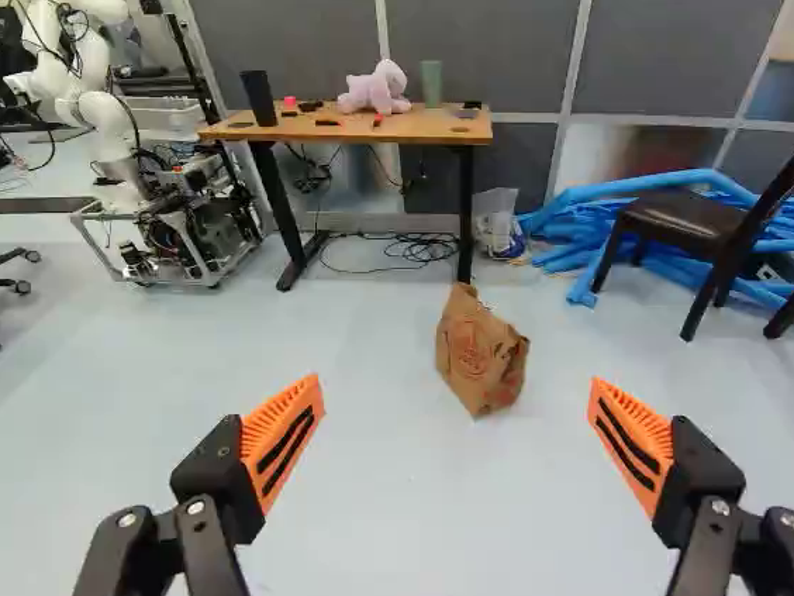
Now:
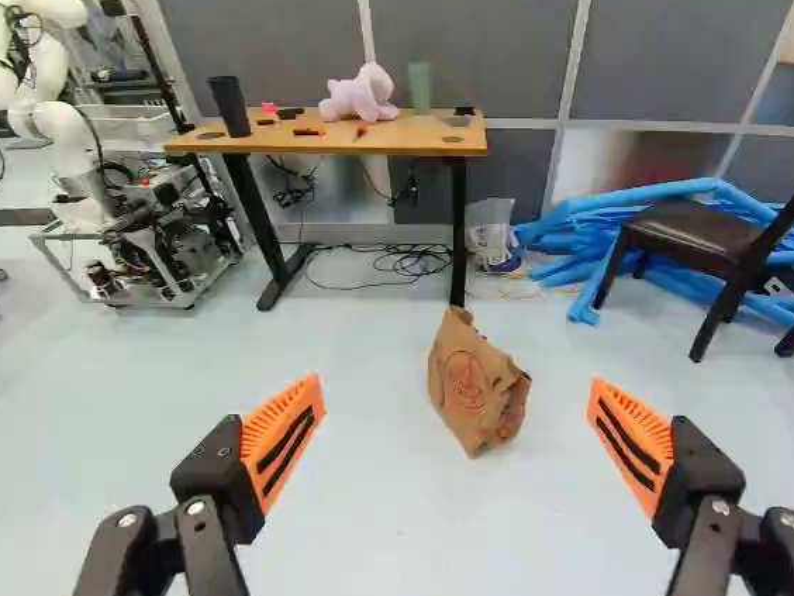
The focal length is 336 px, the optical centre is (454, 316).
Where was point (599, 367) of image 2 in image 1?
[596, 346]
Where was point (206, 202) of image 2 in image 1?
[230, 189]
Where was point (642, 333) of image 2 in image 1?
[637, 315]
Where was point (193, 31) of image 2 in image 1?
[222, 29]
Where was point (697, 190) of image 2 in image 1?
[692, 181]
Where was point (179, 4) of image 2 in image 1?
[208, 4]
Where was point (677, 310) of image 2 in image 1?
[673, 296]
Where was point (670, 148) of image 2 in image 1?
[668, 142]
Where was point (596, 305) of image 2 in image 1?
[594, 288]
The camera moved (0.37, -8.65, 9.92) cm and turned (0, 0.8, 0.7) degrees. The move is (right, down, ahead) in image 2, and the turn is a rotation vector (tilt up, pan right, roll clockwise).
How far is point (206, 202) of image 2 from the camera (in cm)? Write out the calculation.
Match in image 1: (230, 189)
Lens distortion: small
With the camera's turn undone = (230, 189) rotated by (0, -0.8, -0.7) degrees = (222, 191)
Shift in x = 222 - 206 = 16 px
Pixels from centre = 222 - 454 = -232 px
Depth = (focal length * move right - pixels from centre * move ahead) / shift = (336 * 0.37 - (-232) * 9.92) / 16 = (124.32 - (-2301.44)) / 16 = 2425.76 / 16 = 151.6 cm
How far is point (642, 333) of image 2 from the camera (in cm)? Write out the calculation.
Match in image 1: (637, 315)
Lens distortion: small
With the camera's turn undone = (637, 315) rotated by (0, -0.8, -0.7) degrees = (631, 313)
Shift in y = 313 - 333 = -20 px
Pixels from centre = 313 - 316 = -3 px
Depth = (focal length * move down - pixels from centre * move ahead) / shift = (336 * (-8.65) - (-3) * 9.92) / (-20) = (-2906.4 - (-29.76)) / (-20) = -2876.64 / (-20) = 143.8 cm
